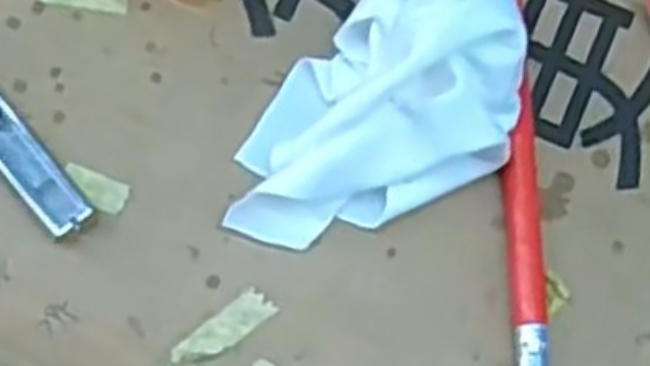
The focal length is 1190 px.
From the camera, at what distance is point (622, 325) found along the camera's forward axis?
26.7 centimetres

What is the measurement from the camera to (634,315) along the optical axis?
268 mm

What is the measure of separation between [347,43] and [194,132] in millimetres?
41

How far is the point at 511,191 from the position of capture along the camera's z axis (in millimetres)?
270

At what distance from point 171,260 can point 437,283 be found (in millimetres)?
60

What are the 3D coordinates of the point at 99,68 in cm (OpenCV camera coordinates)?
(-5.4, -2.7, 28.1)

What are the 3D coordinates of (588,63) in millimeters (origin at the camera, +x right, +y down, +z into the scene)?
(64, -29, 289)

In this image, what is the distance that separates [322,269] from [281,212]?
17 mm

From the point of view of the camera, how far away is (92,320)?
263 mm

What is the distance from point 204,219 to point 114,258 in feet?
0.072

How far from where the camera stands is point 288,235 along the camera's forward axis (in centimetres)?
26.6

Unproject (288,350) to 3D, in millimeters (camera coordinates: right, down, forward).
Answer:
(-8, 37, 261)

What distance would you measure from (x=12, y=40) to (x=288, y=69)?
6.6cm

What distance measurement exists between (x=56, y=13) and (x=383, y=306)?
10.5 centimetres

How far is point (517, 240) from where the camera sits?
0.266m

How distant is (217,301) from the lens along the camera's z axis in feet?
0.866

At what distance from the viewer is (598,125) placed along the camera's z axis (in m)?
0.284

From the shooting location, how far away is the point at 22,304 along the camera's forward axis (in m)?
0.264
